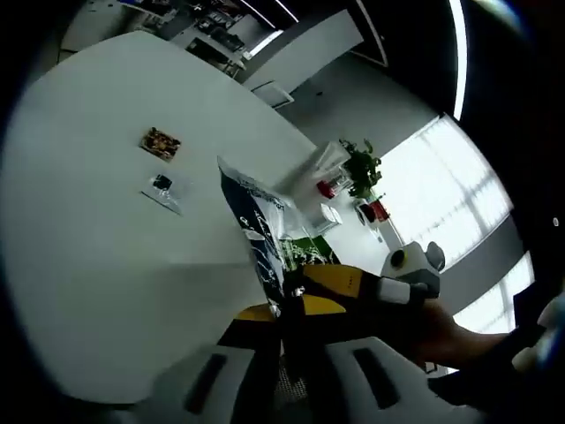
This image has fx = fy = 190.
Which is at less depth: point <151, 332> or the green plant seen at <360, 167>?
point <151, 332>
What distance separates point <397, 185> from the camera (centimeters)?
223.4 cm
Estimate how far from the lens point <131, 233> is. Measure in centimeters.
14.3 cm
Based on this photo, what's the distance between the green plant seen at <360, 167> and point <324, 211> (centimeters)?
86.0 cm
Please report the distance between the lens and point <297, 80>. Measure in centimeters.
252.6 cm
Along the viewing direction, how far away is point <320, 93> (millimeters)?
3015 mm
